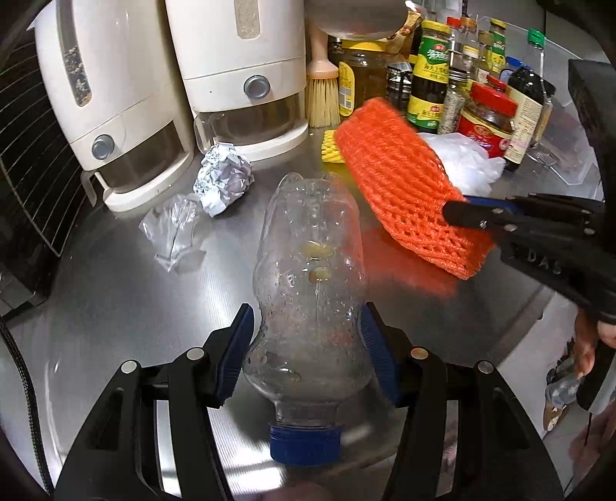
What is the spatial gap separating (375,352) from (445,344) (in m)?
0.078

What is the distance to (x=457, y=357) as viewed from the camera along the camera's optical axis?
12.1 centimetres

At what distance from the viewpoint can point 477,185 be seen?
7.52 inches

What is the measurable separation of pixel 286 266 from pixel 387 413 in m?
0.102

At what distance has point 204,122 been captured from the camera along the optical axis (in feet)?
0.786

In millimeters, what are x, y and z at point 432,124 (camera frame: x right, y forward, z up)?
(168, 257, 167)

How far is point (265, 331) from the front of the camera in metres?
0.098

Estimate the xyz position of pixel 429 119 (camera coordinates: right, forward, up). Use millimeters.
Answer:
(162, 251, 171)

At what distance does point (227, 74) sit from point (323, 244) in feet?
0.652

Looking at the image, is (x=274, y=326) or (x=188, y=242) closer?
(x=274, y=326)

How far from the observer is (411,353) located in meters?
0.073

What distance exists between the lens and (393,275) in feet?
0.537

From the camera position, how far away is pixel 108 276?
173 millimetres

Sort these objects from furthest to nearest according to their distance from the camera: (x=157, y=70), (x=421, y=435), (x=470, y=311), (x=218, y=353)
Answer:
1. (x=157, y=70)
2. (x=470, y=311)
3. (x=218, y=353)
4. (x=421, y=435)

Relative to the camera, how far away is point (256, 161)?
0.268 m

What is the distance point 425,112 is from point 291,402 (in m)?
0.333

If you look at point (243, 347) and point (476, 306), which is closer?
point (243, 347)
